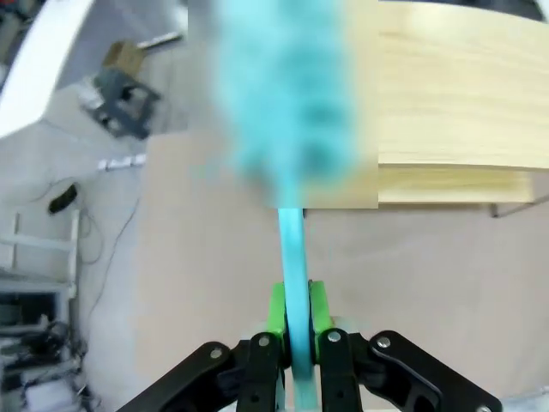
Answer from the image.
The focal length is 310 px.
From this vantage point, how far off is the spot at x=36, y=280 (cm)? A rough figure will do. 171 cm.
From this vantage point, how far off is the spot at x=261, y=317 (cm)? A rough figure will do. 60 cm.
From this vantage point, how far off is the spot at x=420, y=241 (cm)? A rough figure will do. 56 cm.
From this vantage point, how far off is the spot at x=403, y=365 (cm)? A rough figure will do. 8 cm.
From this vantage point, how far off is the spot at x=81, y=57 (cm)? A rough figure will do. 220 cm.
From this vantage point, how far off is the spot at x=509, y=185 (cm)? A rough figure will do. 38 cm.
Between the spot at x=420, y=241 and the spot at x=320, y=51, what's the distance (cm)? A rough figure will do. 54 cm.
